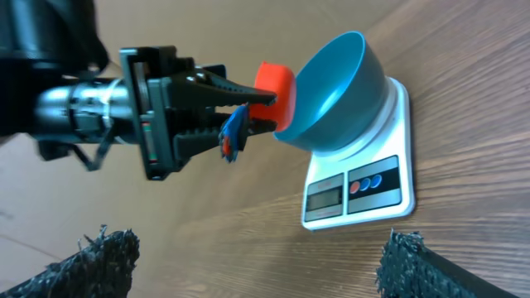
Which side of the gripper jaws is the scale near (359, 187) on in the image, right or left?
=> right
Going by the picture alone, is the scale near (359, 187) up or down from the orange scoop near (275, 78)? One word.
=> down
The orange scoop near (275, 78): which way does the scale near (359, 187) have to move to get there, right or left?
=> left
